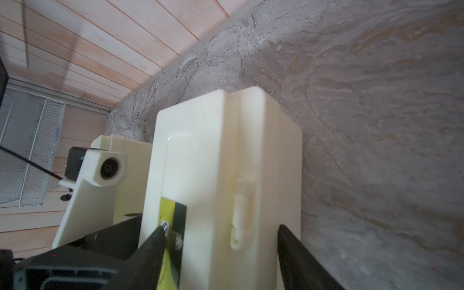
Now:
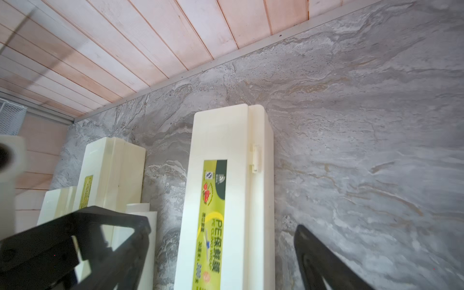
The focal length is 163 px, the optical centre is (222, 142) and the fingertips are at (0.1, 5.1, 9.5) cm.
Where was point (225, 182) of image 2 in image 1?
[182, 253]
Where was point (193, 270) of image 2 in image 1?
out of view
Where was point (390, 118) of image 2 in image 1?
out of view
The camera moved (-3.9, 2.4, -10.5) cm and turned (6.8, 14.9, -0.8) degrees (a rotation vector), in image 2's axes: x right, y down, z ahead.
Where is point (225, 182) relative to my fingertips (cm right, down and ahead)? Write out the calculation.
Same point in image 1: (182, 253)
Lens distortion: small
Without the rotation = (182, 253) rotated by (-6.8, -14.9, 0.8) degrees = (123, 299)
Shift in y = 299 − 182 = 117 px
Pixels from centre = 299 − 142 = 157 px
Depth = (focal length × move down − pixels from centre × move ahead) ÷ shift = (163 × 2.4 − 157 × (-10.5)) ÷ 117 = (391.2 − (-1648.5)) ÷ 117 = 2039.7 ÷ 117 = 17.4 cm
Right of the camera ≈ 0.3 cm
Down from the camera ≈ 3.9 cm
Offset = (right, down, depth) − fingertips = (0.3, 3.9, 17.4) − (0.1, 5.1, 9.5) = (0.2, -1.2, 7.9) cm
Between the fingers? no
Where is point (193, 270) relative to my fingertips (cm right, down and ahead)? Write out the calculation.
Same point in image 1: out of view, so can't triangulate
Depth ≈ 15.8 cm
Right of the camera ≈ -2.8 cm
Down from the camera ≈ 11.6 cm
Offset = (right, down, depth) − fingertips = (-2.8, 11.6, 15.8) − (0.1, 5.1, 9.5) = (-2.9, 6.5, 6.3) cm
Between the fingers? no
